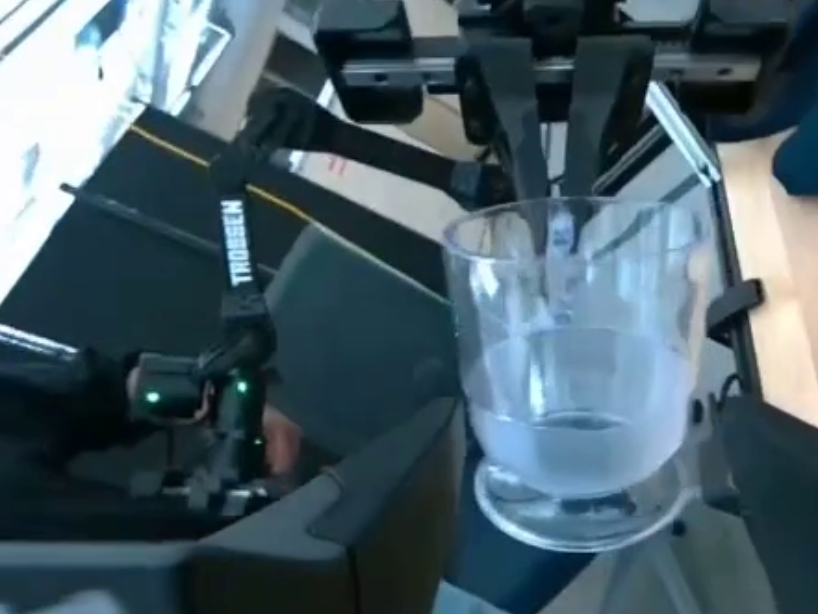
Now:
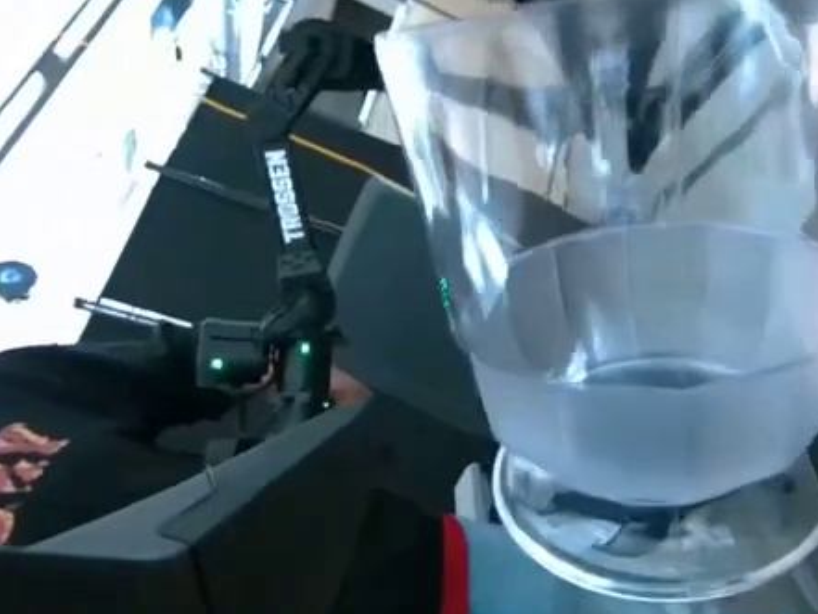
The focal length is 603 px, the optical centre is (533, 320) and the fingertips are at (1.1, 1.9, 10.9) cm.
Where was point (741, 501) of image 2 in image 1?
[626, 494]
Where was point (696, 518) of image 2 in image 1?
[602, 503]
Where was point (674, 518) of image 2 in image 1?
[589, 504]
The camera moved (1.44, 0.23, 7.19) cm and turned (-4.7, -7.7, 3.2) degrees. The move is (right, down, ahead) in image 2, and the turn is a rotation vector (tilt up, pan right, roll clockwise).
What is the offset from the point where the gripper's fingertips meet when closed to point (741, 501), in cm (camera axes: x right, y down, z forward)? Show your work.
Match in image 1: (626, 494)
Lens distortion: small
Without the rotation = (626, 494) rotated by (4.7, 7.7, -3.2) degrees = (717, 438)
Parallax in y = 438 - 501 = -63 px
Pixels from centre = 438 - 320 = 118 px
Depth = (focal length * move down - pixels from centre * move ahead) / parallax = (603 * 0.23 - 118 * 7.19) / (-63) = (138.69 - 848.42) / (-63) = -709.73 / (-63) = 11.3 cm
Right of the camera = (x - centre x) * depth / focal length = (741 - 533) * 11.3 / 603 = 3.9 cm
Down from the camera = (y - centre y) * depth / focal length = (501 - 320) * 11.3 / 603 = 3.4 cm
From the fingertips = (right, down, depth) - fingertips = (3.9, 3.4, 11.3) - (1.1, 1.9, 10.9) = (2.8, 1.5, 0.4) cm
Between the fingers? maybe
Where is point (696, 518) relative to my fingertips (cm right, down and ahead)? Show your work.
Match in image 1: (602, 503)
Lens distortion: small
Without the rotation = (602, 503) rotated by (4.7, 7.7, -3.2) degrees = (692, 448)
Parallax in y = 448 - 518 = -70 px
Pixels from centre = 448 - 320 = 128 px
Depth = (focal length * move down - pixels from centre * move ahead) / parallax = (603 * 0.23 - 128 * 7.19) / (-70) = (138.69 - 920.32) / (-70) = -781.63 / (-70) = 11.2 cm
Right of the camera = (x - centre x) * depth / focal length = (696 - 533) * 11.2 / 603 = 3.0 cm
Down from the camera = (y - centre y) * depth / focal length = (518 - 320) * 11.2 / 603 = 3.7 cm
From the fingertips = (right, down, depth) - fingertips = (3.0, 3.7, 11.2) - (1.1, 1.9, 10.9) = (1.9, 1.8, 0.3) cm
Between the fingers? no
